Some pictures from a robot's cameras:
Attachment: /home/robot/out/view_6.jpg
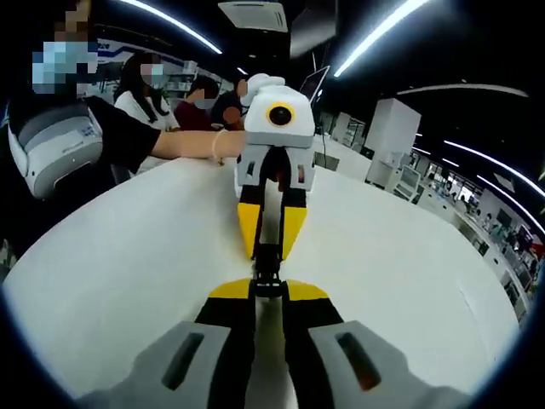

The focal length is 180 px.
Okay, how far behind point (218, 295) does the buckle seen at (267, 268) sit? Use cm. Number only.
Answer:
4.7
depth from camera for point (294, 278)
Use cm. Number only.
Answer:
14.9
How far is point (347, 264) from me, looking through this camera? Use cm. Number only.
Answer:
17.8
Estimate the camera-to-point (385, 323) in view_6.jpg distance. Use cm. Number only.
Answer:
11.1
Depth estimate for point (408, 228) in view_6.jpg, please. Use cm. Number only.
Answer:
32.6
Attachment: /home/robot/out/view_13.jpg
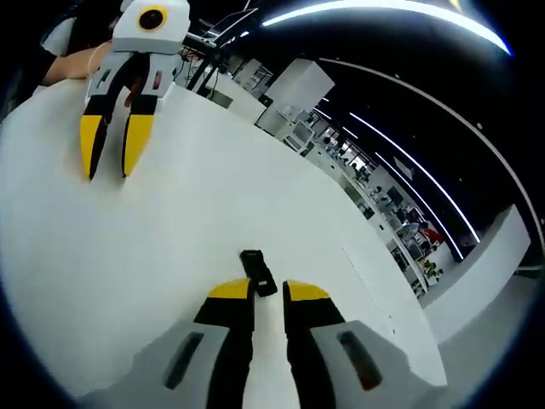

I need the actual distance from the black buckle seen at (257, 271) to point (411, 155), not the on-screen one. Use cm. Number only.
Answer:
541.7
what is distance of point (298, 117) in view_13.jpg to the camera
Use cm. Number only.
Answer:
377.7
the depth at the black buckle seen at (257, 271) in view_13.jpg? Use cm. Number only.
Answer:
14.1
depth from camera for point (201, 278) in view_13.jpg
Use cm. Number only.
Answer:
11.3
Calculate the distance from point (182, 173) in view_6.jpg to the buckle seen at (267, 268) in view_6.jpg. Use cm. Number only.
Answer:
22.2
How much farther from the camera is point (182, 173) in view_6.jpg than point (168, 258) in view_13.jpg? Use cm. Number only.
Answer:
16.6
